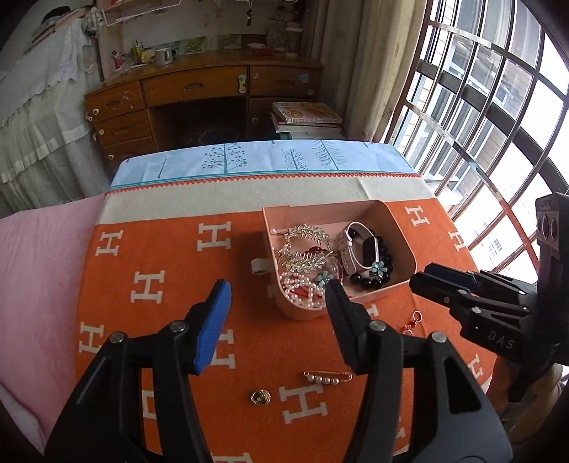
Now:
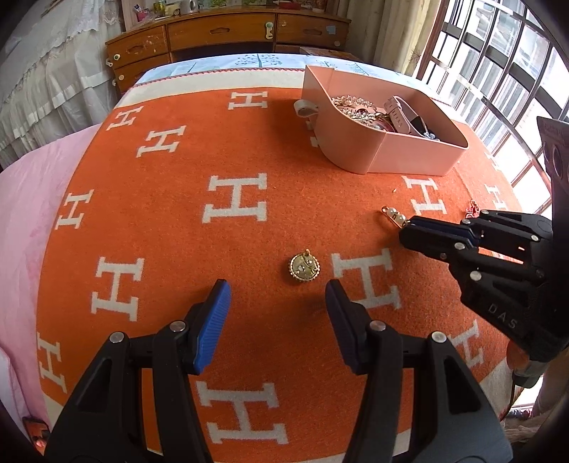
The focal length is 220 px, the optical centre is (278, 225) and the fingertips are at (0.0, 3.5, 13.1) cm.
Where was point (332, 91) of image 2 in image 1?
[289, 224]
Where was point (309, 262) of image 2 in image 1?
[264, 396]
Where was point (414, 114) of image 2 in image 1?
[367, 233]
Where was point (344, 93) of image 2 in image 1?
[300, 221]
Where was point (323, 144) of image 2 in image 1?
[276, 296]
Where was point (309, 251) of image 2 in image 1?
[263, 390]
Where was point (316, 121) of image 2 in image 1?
[270, 276]
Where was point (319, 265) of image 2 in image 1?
[270, 396]
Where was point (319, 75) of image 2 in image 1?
[274, 219]
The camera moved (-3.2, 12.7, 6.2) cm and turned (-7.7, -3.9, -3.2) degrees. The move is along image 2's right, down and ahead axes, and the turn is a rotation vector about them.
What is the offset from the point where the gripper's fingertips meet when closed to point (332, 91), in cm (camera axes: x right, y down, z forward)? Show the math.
Same point in image 1: (289, 224)
Lens distortion: too large to triangulate
Depth by eye ≈ 23.7 cm
Right of the camera ≈ 6.8 cm
Down from the camera ≈ -17.0 cm
From the fingertips = (right, down, depth) − fingertips = (6.8, -17.0, 23.7) − (0.0, 3.5, 13.1) = (6.8, -20.5, 10.6) cm
Is that point where the fingertips would close? no
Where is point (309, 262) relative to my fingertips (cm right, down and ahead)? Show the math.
Same point in image 1: (264, 396)
Lens distortion: too large to triangulate
Depth by eye ≈ 14.0 cm
Right of the camera = (x − centre x) × depth / focal length = (309 − 278) × 14.0 / 220 = 2.0 cm
Down from the camera = (y − centre y) × depth / focal length = (262 − 225) × 14.0 / 220 = 2.4 cm
From the fingertips = (right, down, depth) − fingertips = (2.0, 2.4, 14.0) − (0.0, 3.5, 13.1) = (2.0, -1.1, 0.9) cm
Is that point where the fingertips would close? maybe
